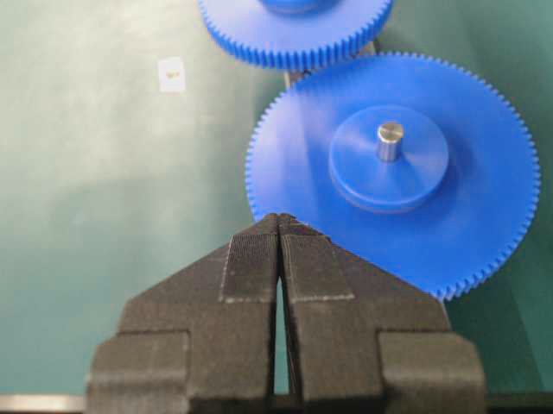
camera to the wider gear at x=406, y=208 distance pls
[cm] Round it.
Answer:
27 cm
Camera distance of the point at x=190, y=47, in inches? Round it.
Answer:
15 in
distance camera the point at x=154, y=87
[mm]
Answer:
380 mm
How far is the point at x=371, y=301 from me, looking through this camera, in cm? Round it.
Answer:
9 cm
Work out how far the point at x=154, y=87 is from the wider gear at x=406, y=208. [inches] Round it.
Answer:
8 in
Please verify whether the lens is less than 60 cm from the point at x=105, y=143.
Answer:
Yes
